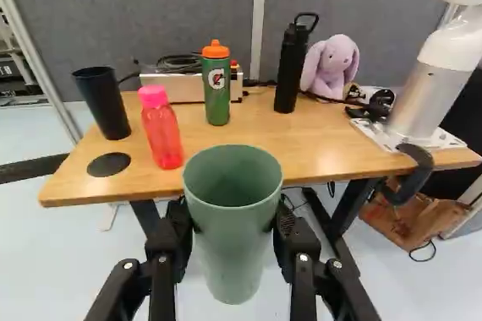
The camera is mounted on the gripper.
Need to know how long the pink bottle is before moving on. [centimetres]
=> About 17.2 centimeters
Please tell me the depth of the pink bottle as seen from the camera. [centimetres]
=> About 39.5 centimeters
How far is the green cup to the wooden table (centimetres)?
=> About 44.3 centimeters
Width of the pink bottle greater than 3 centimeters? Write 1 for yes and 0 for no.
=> 1
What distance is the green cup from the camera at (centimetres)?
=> About 15.7 centimeters
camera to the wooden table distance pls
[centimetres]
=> About 52.9 centimeters
